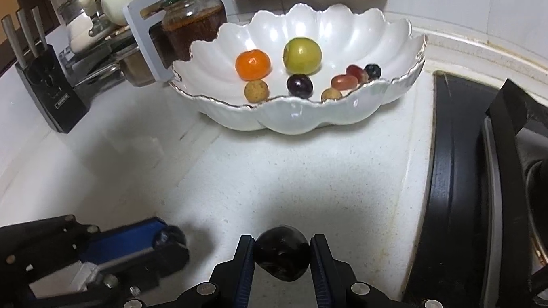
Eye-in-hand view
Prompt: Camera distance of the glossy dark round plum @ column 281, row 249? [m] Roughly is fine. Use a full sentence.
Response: The depth of the glossy dark round plum @ column 281, row 249 is 0.11 metres.

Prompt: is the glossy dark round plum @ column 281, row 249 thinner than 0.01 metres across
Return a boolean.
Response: false

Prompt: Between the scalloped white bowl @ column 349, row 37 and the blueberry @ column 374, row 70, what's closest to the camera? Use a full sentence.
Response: Of the scalloped white bowl @ column 349, row 37 and the blueberry @ column 374, row 70, the shallower in depth is the blueberry.

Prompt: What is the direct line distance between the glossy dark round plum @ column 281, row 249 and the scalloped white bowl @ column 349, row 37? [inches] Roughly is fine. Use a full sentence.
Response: The glossy dark round plum @ column 281, row 249 and the scalloped white bowl @ column 349, row 37 sit about 13 inches from each other.

